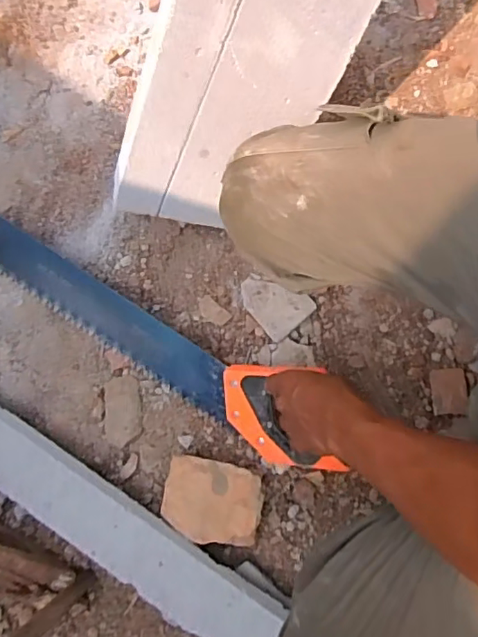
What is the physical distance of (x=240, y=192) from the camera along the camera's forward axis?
1.491ft

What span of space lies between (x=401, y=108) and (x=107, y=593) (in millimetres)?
759

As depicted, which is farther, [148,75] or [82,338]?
[82,338]

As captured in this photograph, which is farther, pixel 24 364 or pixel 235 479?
pixel 24 364

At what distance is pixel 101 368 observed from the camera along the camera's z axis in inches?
28.58

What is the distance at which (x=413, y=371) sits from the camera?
70.0 cm

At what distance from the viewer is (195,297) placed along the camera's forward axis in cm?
73.2

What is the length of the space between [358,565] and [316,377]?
17.5cm

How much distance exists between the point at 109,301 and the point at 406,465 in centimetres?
43.9

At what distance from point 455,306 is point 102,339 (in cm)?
45.9

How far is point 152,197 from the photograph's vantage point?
25.43 inches

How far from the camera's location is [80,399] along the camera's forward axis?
72.0 cm

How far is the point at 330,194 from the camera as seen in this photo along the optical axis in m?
0.424

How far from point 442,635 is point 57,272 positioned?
566 millimetres

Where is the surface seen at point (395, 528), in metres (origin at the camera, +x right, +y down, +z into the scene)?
(0.122, 0.150, 0.441)

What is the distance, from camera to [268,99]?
0.546 meters

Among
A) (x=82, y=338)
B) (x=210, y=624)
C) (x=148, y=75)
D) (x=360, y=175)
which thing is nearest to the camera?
(x=360, y=175)

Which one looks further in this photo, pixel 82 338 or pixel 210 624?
pixel 82 338

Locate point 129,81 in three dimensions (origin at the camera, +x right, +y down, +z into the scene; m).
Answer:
(-0.173, -0.384, 0.789)

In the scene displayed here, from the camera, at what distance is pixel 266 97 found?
0.543m

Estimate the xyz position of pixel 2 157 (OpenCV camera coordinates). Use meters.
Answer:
(-0.354, -0.253, 0.777)

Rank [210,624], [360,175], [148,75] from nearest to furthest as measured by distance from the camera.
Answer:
[360,175] → [148,75] → [210,624]

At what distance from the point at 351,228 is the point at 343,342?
30.5cm
